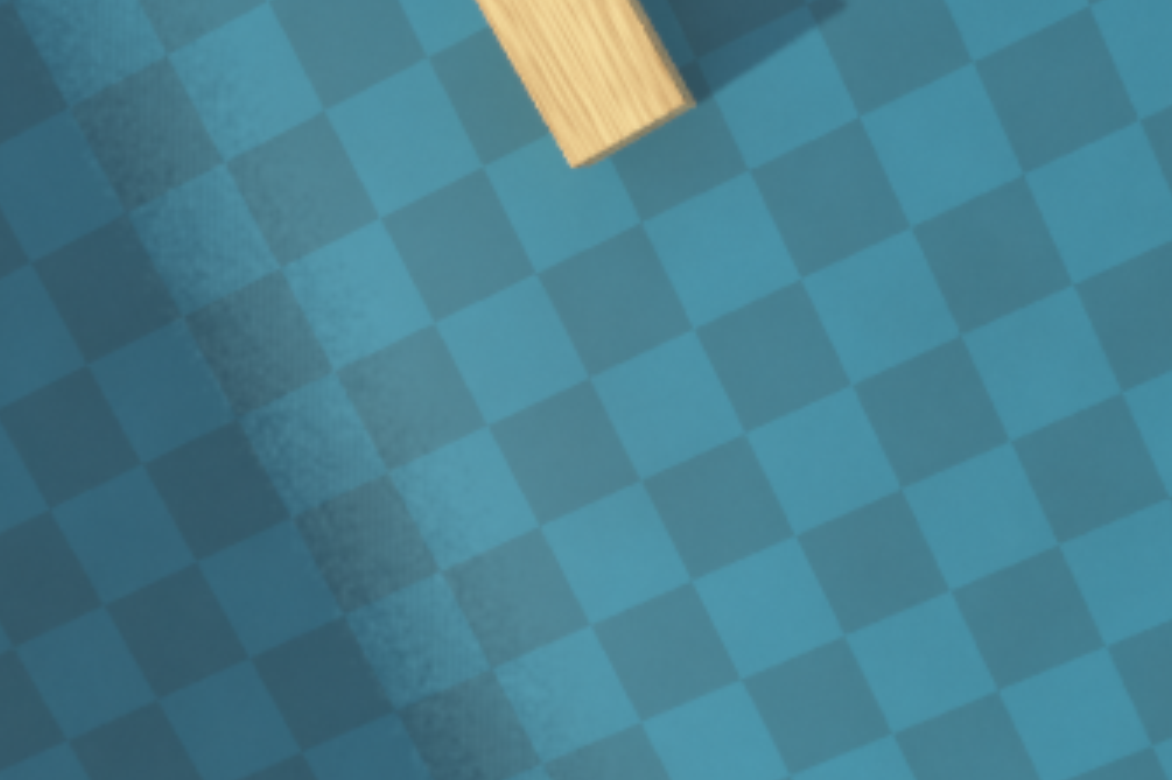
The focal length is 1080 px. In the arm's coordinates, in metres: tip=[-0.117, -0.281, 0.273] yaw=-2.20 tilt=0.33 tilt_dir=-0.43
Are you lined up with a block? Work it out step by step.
Block: at (582, 40)
Spot straight below the gripper: (737, 274)
Offset right in the image ≈ -0.035 m
Offset up in the image ≈ 0.057 m
Image right, in the arm's axes = (cos(yaw), sin(yaw)) = (cos(-2.20), sin(-2.20)) = (-0.589, -0.808)
Image up, in the arm's axes = (-sin(yaw), cos(yaw)) = (0.808, -0.589)
Move = offset right × image right + offset up × image up = -0.035 × (-0.589, -0.808) + 0.057 × (0.808, -0.589) = (0.067, -0.005) m
Target = tip + move = (-0.117, -0.281) + (0.067, -0.005) = (-0.050, -0.286) m
Length of the move = √(0.067² + (-0.005)²) = 0.067 m
Lined up (within 0.02 m)? 0.067 ≥ 0.02, so no
